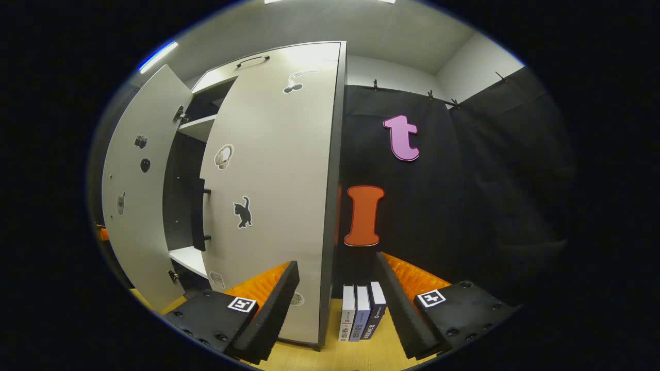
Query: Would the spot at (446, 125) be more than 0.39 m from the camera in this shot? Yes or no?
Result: Yes
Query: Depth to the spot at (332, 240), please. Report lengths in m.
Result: ~0.236 m
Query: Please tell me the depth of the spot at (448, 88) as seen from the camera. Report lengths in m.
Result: ~0.991 m
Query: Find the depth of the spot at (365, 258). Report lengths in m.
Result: ~0.648 m
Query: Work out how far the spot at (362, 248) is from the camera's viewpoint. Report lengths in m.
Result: ~0.654 m
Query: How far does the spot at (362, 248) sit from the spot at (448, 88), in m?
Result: ~1.791 m
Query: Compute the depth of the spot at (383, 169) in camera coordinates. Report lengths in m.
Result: ~0.698 m
